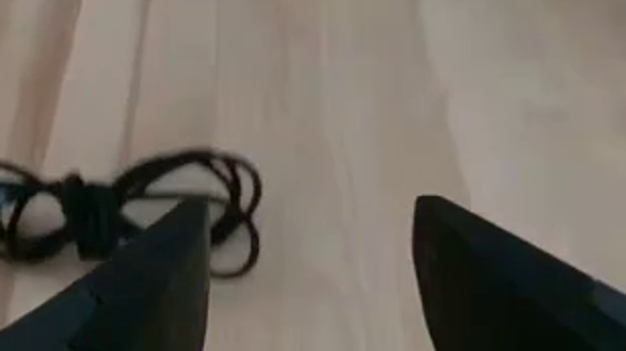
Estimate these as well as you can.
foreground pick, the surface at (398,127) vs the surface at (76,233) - the surface at (76,233)
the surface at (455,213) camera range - 102 mm
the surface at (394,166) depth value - 373 mm
